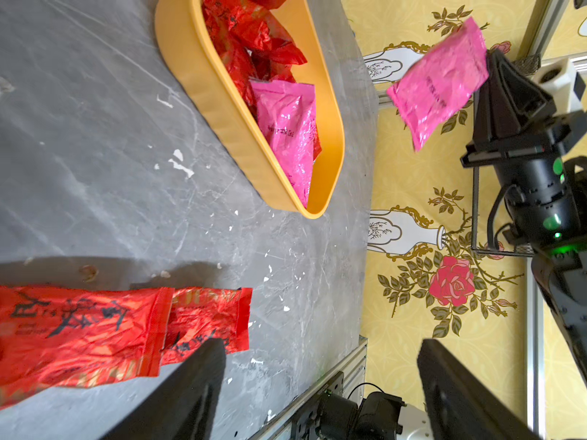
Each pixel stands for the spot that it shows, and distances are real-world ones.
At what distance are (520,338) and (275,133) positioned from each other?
737mm

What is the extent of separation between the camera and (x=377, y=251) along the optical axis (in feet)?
2.492

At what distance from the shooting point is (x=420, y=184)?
0.719 metres

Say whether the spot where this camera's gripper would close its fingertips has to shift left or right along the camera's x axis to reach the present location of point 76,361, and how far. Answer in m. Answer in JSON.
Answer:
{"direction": "left", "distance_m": 0.127}

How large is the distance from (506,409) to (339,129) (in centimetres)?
34.2

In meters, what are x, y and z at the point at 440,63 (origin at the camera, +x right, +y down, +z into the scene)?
(0.124, -0.123, 0.192)

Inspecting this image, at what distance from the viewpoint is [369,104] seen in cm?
67.7

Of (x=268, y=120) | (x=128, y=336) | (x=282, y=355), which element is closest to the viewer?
(x=128, y=336)

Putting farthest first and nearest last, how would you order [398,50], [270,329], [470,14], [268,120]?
[398,50]
[470,14]
[270,329]
[268,120]

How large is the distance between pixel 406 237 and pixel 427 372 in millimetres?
707

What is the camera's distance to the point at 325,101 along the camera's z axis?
331mm

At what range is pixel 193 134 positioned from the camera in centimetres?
23.2

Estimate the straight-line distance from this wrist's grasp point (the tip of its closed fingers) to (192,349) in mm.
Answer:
144

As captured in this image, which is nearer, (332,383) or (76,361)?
(76,361)

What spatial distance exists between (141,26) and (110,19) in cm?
2.0

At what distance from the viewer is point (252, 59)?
0.241 metres

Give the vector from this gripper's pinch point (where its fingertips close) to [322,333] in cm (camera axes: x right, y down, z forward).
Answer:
(4.9, 15.9, 38.5)

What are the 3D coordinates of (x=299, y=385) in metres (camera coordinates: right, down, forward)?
(0.013, 0.257, 0.415)

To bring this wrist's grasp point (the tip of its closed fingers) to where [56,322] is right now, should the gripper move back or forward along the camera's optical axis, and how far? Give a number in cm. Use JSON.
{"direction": "forward", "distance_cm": 4.8}

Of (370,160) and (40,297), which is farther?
(370,160)

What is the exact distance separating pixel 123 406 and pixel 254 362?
0.145 meters

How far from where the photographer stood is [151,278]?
209 mm

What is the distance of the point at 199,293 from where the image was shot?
210 millimetres

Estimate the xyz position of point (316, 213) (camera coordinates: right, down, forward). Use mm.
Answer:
(30, -7, 299)

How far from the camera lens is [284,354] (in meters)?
0.371

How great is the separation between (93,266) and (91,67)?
0.399 ft

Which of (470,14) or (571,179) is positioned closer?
(571,179)
